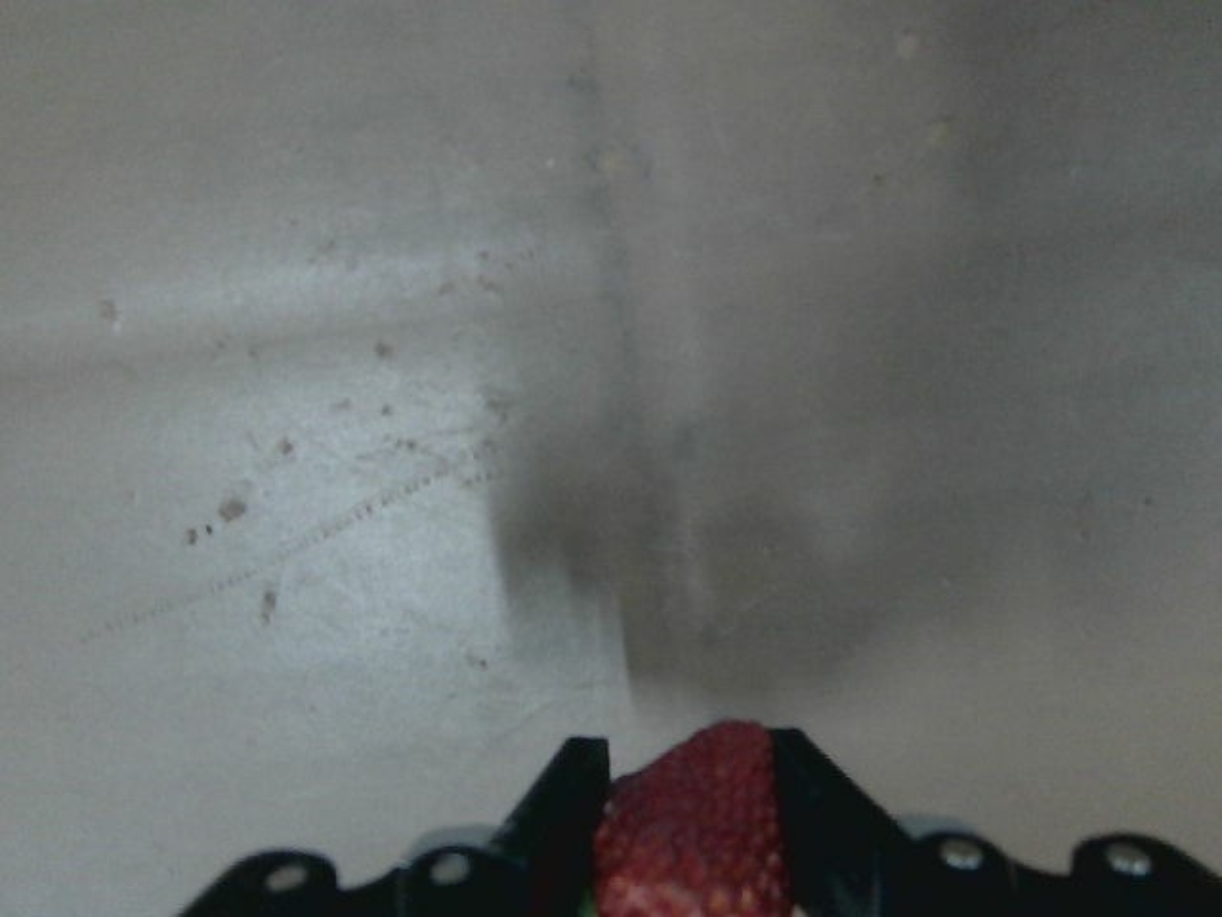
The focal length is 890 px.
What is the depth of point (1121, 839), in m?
0.101
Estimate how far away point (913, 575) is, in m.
0.159
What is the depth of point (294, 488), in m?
0.154
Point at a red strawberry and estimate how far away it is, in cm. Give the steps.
Position in the image: (690, 831)
Edges: (604, 819), (776, 819)
Apparent size = 776 - 604 = 172 px
Actual size ≈ 2.4 cm
Depth = focal length * actual size / apparent size = 890 * 2.4 / 172 = 12.4 cm
